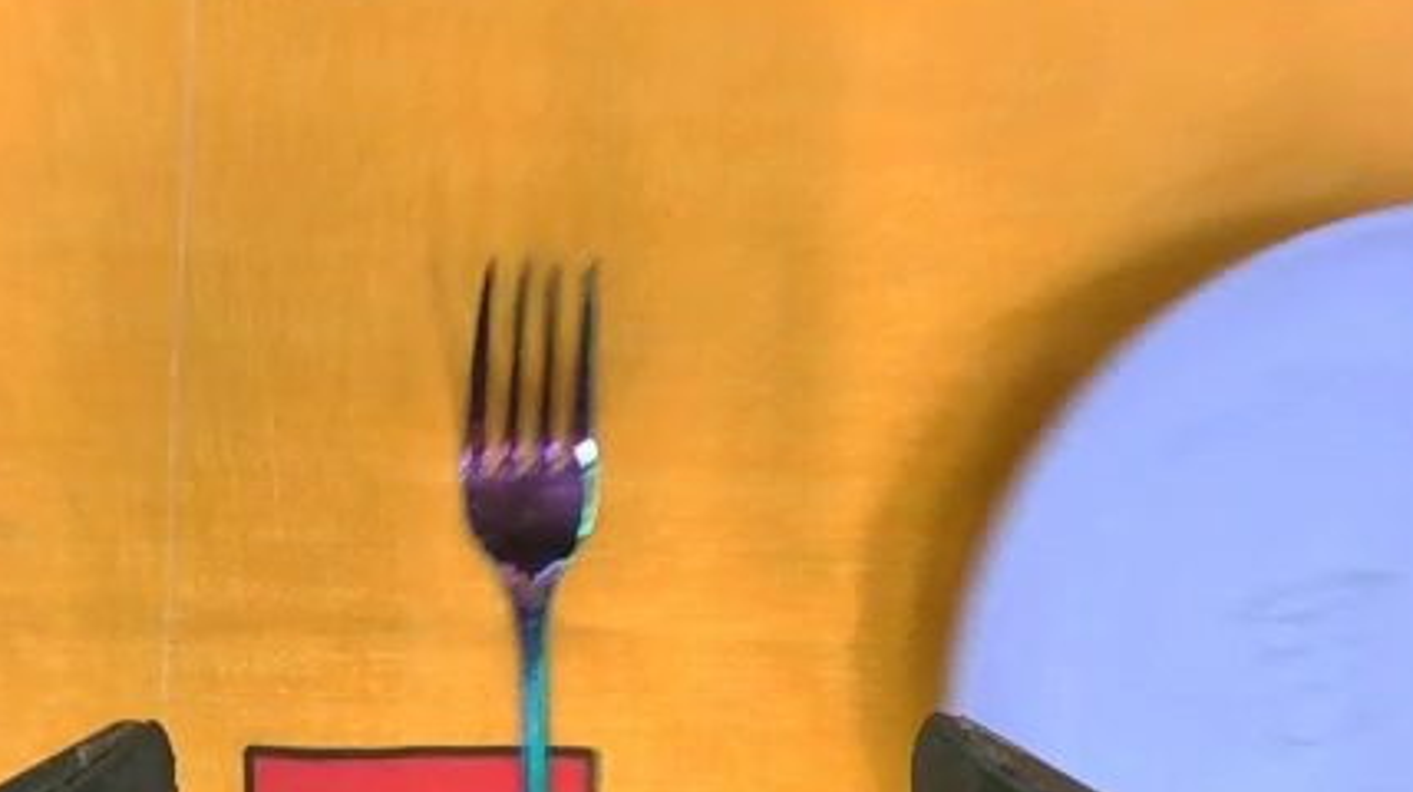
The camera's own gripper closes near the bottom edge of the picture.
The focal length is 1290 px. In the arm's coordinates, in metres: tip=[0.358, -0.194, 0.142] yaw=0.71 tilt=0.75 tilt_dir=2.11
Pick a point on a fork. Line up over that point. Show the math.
Fork: pixel (536, 754)
Going straight down, the gripper lands at: (455, 606)
Error right in the picture ≈ 0.016 m
Error up in the picture ≈ -0.032 m
Picture right, in the arm's axes = (cos(yaw), sin(yaw)) = (cos(0.71), sin(0.71)) = (0.758, 0.652)
Picture up, in the arm's axes = (-sin(yaw), cos(yaw)) = (-0.652, 0.758)
Move = error right × picture right + error up × picture up = 0.016 × (0.758, 0.652) + (-0.032) × (-0.652, 0.758) = (0.033, -0.014) m
Goal = tip + move = (0.358, -0.194) + (0.033, -0.014) = (0.391, -0.208) m
Distance to move = √(0.033² + (-0.014)²) = 0.036 m
Lined up before the move (within 0.02 m)? 0.036 ≥ 0.02, so no
